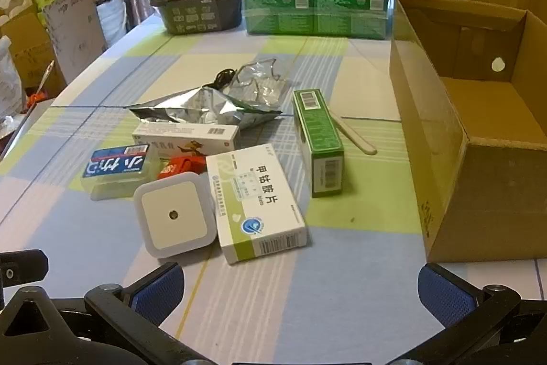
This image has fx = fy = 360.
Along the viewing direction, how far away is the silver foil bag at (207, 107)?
41.5 centimeters
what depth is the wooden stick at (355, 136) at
41.2 centimeters
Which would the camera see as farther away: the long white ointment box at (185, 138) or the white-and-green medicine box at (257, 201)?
the long white ointment box
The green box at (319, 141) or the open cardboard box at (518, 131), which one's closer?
the green box
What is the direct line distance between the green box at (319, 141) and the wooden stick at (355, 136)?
10.2 centimeters
